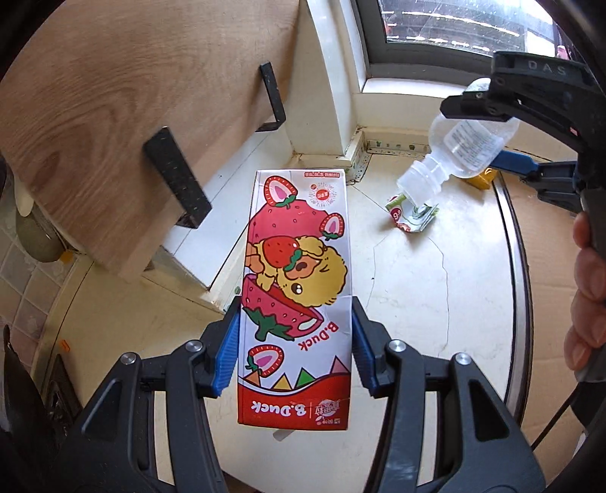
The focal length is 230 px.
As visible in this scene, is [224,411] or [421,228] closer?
[224,411]

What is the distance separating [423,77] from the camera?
0.336 m

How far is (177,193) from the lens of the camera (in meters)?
0.138

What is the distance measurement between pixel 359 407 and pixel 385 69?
0.556 meters

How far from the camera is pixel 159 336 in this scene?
0.255 meters

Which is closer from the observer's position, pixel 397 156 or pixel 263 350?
pixel 263 350

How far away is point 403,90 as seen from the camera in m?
0.312

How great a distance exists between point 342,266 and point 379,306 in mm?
132

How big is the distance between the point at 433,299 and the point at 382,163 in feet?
0.758

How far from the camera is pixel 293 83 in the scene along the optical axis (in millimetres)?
276

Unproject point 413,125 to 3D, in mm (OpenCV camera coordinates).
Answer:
(206, -202, 341)

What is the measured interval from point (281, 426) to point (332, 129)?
1.146ft

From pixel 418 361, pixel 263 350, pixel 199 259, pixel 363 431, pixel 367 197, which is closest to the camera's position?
pixel 418 361

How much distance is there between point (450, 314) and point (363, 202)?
182mm

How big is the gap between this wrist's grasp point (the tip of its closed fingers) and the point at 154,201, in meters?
0.116

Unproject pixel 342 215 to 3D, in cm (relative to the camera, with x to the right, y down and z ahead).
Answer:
(2.3, -1.2, 11.8)

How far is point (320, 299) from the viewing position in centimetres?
10.3

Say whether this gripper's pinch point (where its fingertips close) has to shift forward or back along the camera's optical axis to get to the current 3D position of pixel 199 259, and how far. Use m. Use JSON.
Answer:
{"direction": "forward", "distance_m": 0.097}

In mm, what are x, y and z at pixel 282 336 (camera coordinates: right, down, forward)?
(-6, 43, 97)

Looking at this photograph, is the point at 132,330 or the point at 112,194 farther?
the point at 132,330

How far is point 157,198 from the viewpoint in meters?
0.140

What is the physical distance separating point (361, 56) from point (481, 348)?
489mm

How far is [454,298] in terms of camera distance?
192 millimetres

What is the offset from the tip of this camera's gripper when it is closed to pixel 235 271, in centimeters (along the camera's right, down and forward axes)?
(-7.1, 0.3, 13.2)

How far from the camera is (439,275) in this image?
213 millimetres

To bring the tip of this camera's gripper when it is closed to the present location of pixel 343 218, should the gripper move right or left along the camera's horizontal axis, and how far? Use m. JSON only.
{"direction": "right", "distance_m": 0.024}

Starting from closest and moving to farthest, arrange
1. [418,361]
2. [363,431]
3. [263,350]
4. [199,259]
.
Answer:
[418,361], [263,350], [363,431], [199,259]
